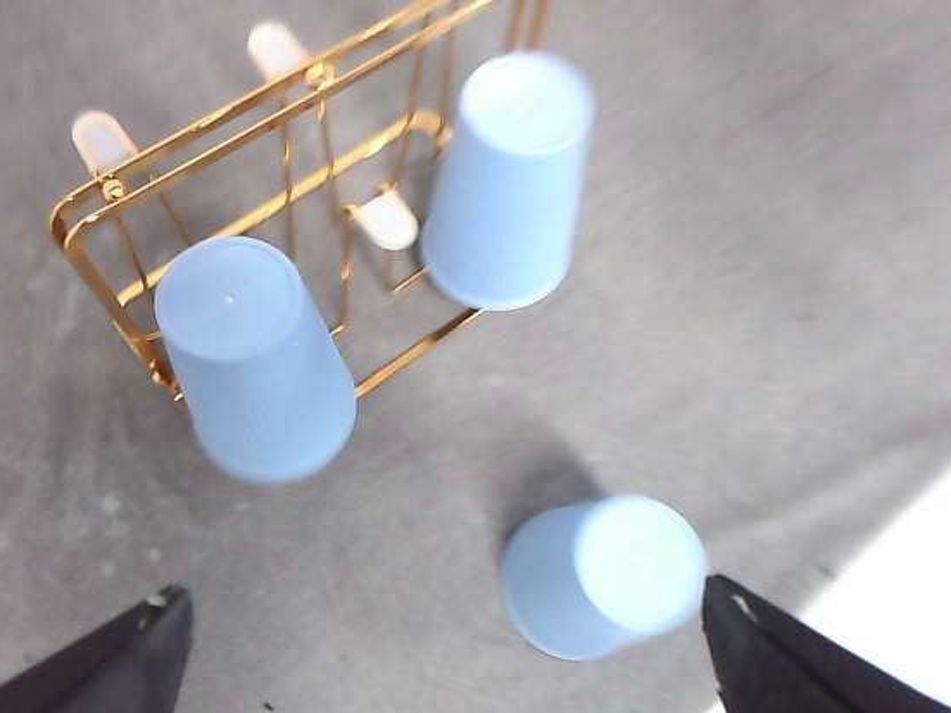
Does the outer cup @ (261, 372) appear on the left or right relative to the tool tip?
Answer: left
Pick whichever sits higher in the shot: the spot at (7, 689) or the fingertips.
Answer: the fingertips
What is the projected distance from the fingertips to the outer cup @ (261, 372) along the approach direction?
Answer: 190 mm
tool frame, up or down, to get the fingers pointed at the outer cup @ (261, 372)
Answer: down
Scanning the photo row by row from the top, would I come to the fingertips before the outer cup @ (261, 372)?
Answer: no
